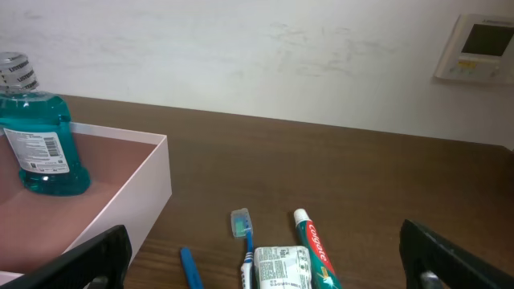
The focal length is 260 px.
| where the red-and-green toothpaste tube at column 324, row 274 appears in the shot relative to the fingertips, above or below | Below |
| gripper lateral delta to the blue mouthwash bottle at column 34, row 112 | Left 0.236 meters |
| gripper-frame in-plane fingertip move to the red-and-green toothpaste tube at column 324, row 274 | Right 0.068 meters, down 0.151 meters |
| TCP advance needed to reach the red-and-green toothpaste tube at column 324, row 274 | 0.107 meters |
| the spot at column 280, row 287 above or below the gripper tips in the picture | Below |
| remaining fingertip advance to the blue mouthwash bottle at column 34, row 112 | 0.191 meters |
